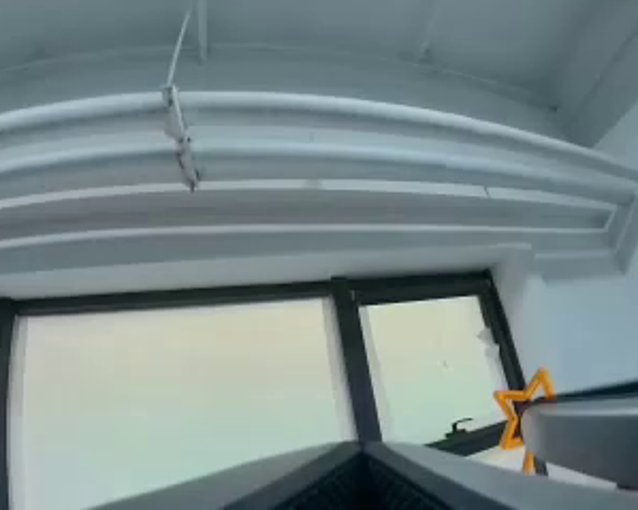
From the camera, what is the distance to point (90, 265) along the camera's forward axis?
3.630ft

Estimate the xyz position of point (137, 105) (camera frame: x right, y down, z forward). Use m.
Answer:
(-0.514, -0.423, 0.824)

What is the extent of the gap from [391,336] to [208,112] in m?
1.18

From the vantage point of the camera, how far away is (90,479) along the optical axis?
98.9cm

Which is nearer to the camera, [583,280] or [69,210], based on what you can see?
[69,210]

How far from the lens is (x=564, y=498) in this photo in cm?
5.3

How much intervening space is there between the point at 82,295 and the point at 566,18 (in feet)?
10.75

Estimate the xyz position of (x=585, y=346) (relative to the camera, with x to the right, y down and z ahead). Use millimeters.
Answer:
(1378, 462, 1300)

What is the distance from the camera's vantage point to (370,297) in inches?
58.39

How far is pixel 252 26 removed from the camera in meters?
1.62

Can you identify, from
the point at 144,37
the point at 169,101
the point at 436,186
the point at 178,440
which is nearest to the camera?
the point at 169,101

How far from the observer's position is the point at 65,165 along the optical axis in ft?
3.04

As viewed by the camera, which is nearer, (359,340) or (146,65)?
(359,340)

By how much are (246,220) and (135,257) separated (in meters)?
0.45

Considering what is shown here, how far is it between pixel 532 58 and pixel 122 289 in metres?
2.92

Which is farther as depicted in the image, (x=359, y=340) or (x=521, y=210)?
(x=521, y=210)

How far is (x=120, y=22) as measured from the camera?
144.2cm

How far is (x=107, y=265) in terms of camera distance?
1.12 metres

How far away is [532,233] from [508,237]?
246 mm

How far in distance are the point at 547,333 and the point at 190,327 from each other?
165.7 cm

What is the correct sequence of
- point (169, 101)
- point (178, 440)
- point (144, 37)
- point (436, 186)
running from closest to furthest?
1. point (169, 101)
2. point (178, 440)
3. point (436, 186)
4. point (144, 37)

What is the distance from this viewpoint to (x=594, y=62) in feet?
5.58

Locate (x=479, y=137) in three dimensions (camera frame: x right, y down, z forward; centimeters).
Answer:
(57.4, -44.1, 106.3)
